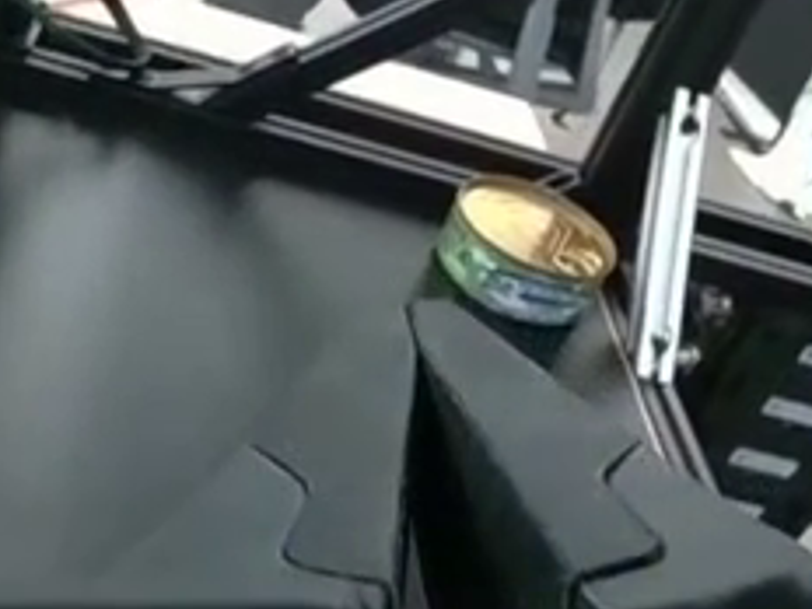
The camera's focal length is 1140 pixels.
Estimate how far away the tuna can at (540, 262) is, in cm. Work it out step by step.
Physical span ≈ 8.0 cm
Endpoints: (453, 210), (594, 295)
Span in pixels = √((594 − 453)² + (295 − 210)²) = 165 px
Depth = focal length × physical span / span in pixels = 1140 × 8.0 / 165 = 55.3 cm
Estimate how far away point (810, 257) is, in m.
0.703
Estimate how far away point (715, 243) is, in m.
0.674
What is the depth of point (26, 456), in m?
0.390
